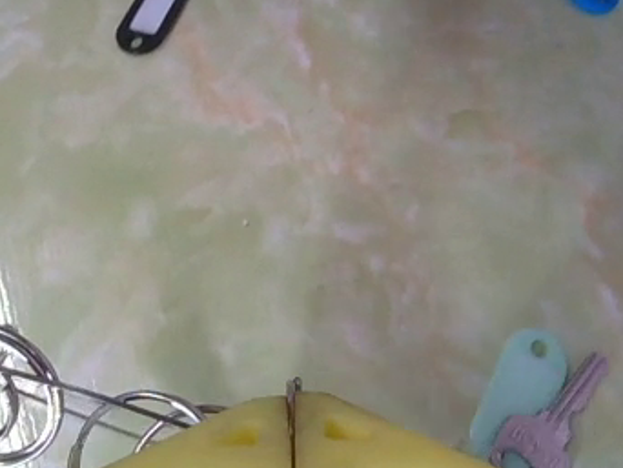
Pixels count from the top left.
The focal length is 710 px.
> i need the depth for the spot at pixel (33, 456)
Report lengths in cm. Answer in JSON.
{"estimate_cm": 23.7}
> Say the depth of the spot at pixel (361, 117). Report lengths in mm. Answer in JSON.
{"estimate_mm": 283}
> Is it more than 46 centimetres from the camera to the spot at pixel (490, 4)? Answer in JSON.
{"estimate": false}
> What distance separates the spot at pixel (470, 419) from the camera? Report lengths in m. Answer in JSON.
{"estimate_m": 0.240}
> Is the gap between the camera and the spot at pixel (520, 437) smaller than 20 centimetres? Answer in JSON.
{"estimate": false}
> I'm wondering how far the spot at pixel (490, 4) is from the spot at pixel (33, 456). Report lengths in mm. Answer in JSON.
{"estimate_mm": 251}
